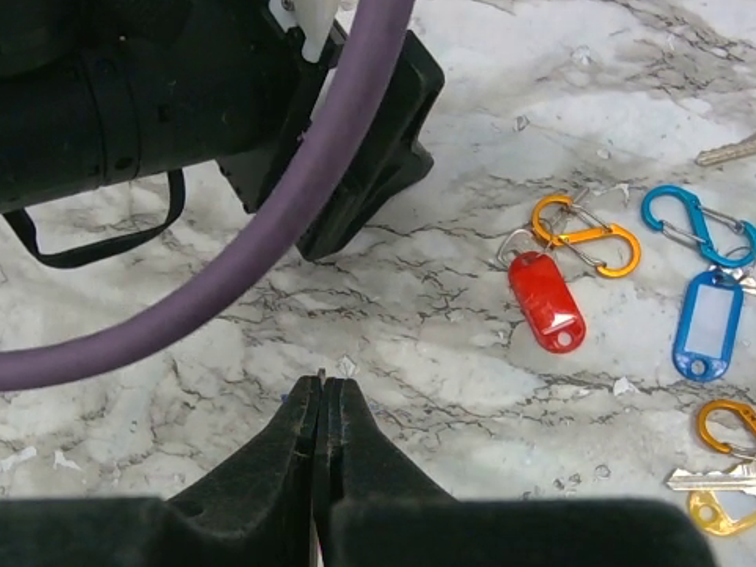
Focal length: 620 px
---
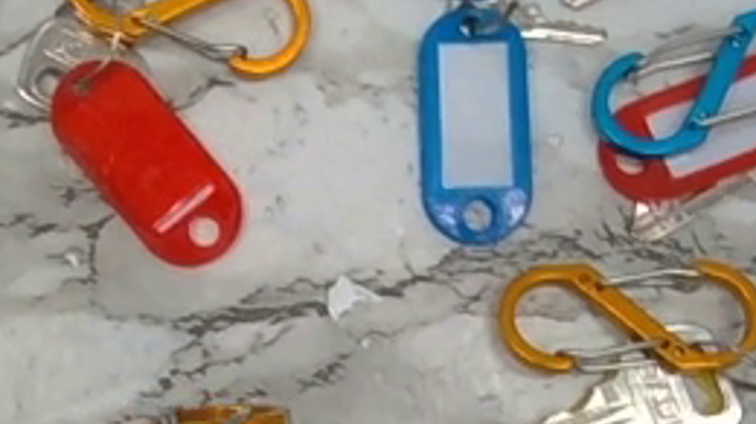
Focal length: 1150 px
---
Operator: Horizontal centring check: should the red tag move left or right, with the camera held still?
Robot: Right
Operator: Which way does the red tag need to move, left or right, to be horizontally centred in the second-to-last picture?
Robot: Left
